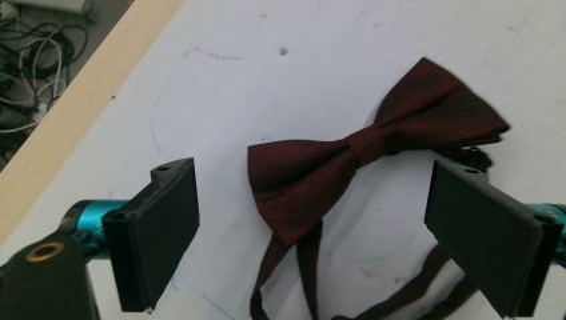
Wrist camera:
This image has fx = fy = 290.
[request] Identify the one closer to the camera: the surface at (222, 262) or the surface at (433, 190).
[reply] surface at (433, 190)
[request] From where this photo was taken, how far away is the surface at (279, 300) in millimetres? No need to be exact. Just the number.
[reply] 145
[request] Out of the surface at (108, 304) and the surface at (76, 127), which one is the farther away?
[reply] surface at (76, 127)
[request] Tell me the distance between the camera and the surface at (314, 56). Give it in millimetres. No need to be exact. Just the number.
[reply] 179
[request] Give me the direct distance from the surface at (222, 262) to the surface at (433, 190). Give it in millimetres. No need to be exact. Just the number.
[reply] 112
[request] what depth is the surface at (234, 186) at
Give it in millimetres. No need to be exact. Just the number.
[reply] 167
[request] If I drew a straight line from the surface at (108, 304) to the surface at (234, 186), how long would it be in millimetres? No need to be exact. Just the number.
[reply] 98
